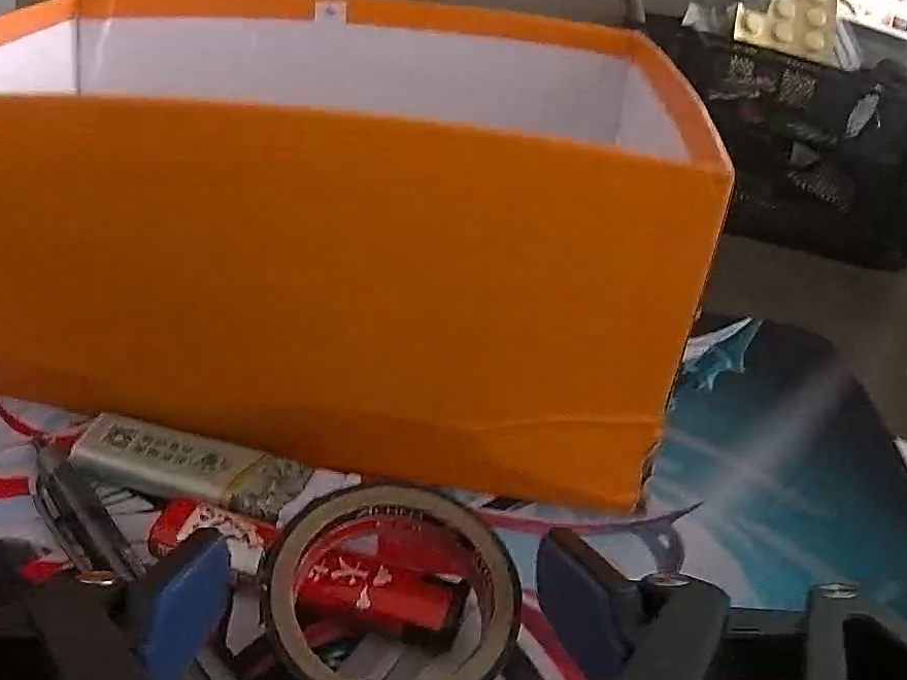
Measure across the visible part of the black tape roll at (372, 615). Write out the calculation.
Real size ≈ 4.7 cm
Edge pixels: (296, 676), (486, 526)
Size in pixels = √((486 - 296)² + (676 - 526)²) = 242 px
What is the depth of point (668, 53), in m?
0.37
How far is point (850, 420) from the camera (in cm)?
25.0
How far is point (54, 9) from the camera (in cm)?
33.2
